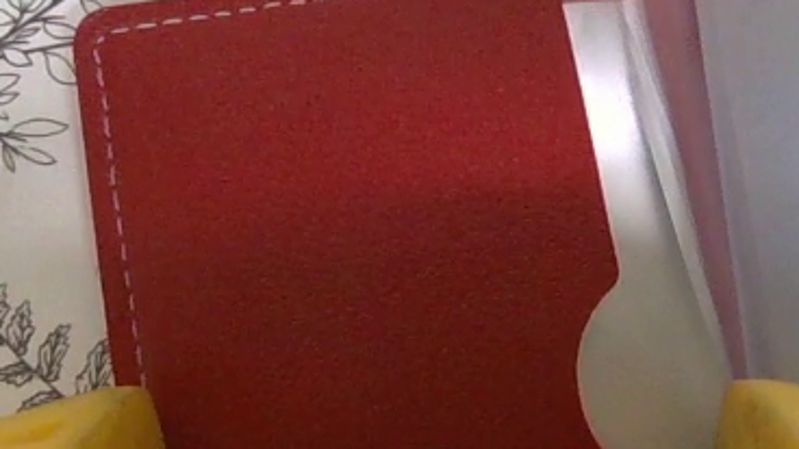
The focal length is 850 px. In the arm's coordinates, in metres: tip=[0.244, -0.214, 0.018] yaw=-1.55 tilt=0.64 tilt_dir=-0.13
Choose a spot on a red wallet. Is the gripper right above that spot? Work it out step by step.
Red wallet: at (357, 252)
Where the gripper would land: (437, 416)
Gap right in the image ≈ -0.010 m
Gap up in the image ≈ 0.018 m
Image right, in the arm's axes = (cos(yaw), sin(yaw)) = (cos(-1.55), sin(-1.55)) = (0.021, -1.000)
Image up, in the arm's axes = (-sin(yaw), cos(yaw)) = (1.000, 0.021)
Move = gap right × image right + gap up × image up = -0.010 × (0.021, -1.000) + 0.018 × (1.000, 0.021) = (0.018, 0.010) m
Target = tip + move = (0.244, -0.214) + (0.018, 0.010) = (0.262, -0.204) m
Length of the move = √(0.018² + 0.010²) = 0.021 m
Lined up (within 0.02 m)? 0.021 ≥ 0.02, so no
